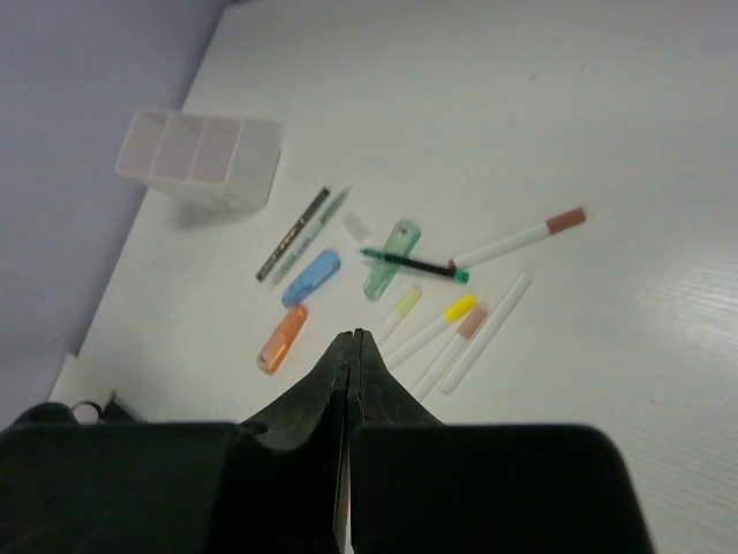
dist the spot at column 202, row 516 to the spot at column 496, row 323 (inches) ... 14.8
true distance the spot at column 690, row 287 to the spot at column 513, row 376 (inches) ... 5.6
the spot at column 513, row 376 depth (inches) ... 14.6
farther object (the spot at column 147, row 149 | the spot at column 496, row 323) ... spot at column 147, row 149
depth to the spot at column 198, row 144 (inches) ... 24.3
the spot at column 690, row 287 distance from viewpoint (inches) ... 12.7
